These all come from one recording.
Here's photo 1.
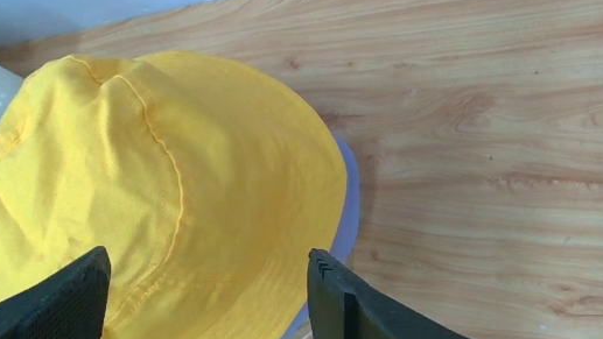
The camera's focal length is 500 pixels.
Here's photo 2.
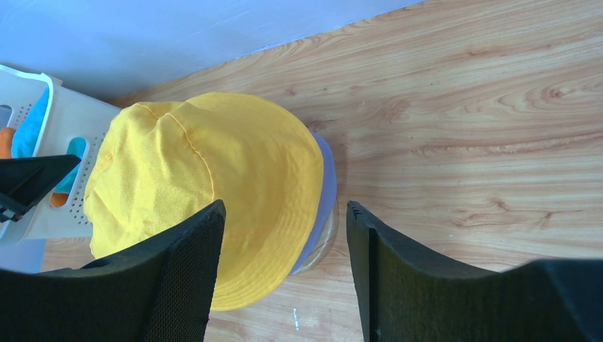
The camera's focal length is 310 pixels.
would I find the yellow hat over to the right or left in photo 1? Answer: left
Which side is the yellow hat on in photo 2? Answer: left
